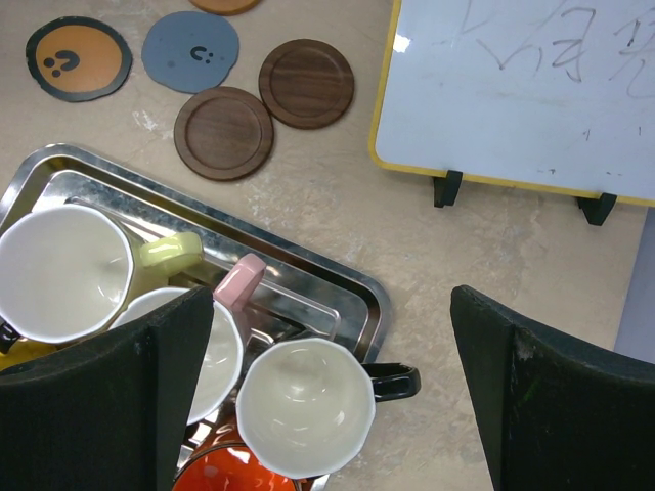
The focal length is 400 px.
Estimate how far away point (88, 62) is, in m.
0.367
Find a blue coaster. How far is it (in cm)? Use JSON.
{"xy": [189, 53], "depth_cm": 37.6}
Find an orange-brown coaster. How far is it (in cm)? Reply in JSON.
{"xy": [78, 58], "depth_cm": 36.7}
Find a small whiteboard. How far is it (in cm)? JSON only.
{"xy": [508, 92], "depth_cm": 32.7}
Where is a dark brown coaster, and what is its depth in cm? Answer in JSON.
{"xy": [305, 76], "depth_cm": 38.1}
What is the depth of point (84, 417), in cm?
7.3
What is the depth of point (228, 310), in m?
0.246
